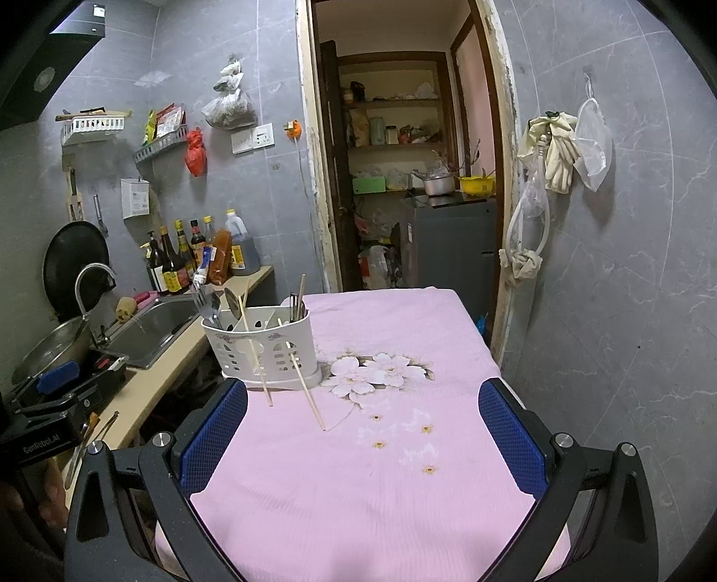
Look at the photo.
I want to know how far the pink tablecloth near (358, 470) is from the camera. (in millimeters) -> 292
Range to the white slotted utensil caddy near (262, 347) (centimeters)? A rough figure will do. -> 40
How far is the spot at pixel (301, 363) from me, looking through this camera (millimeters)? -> 426
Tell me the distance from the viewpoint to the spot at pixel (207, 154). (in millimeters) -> 852
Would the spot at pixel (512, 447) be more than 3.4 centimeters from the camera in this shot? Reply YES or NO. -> YES.
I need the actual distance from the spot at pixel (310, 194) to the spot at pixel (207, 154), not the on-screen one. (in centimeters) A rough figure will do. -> 48
